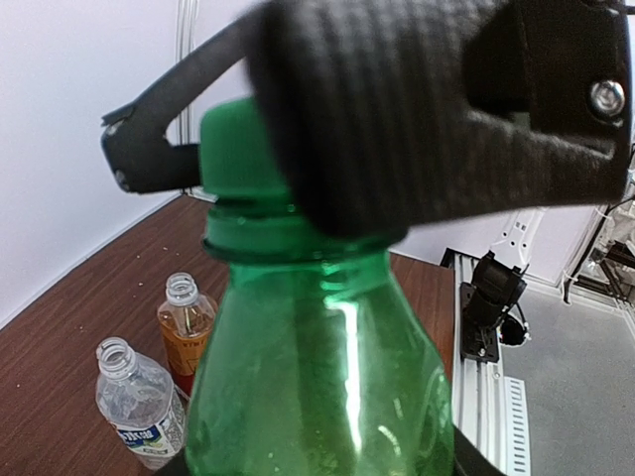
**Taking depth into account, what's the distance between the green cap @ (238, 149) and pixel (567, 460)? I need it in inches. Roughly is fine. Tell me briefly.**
They're about 22 inches apart.

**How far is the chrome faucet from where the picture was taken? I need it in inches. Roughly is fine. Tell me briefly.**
I don't see a chrome faucet.

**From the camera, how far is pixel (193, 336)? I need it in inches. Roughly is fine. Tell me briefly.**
Depth: 12 inches.

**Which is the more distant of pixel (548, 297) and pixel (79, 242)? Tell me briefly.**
That's pixel (548, 297).

